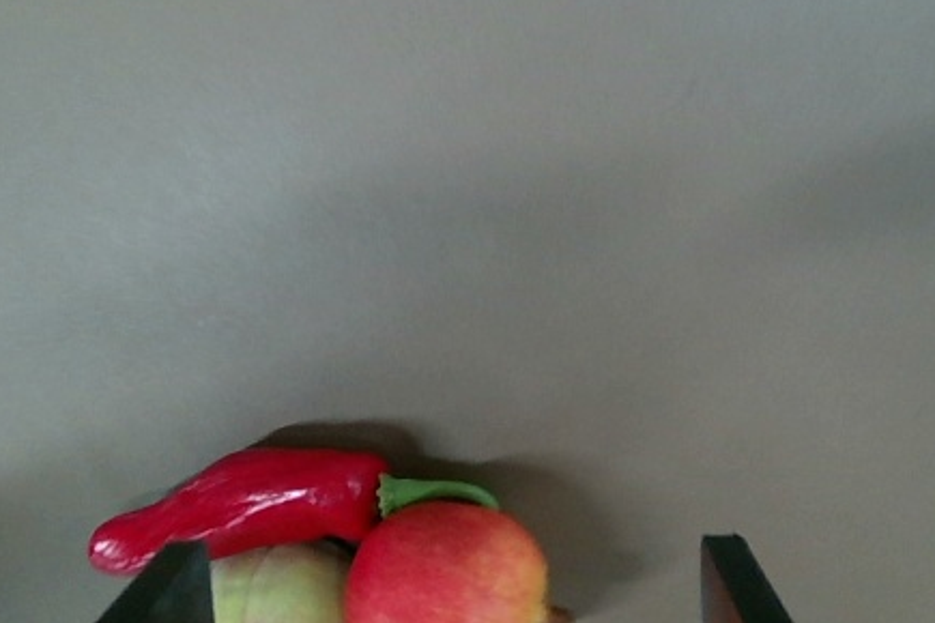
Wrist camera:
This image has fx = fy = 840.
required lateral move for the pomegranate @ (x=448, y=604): left
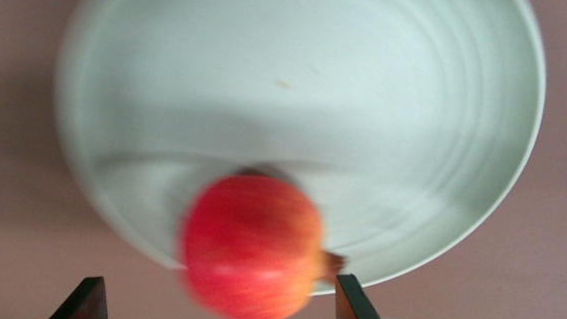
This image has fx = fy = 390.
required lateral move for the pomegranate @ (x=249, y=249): right
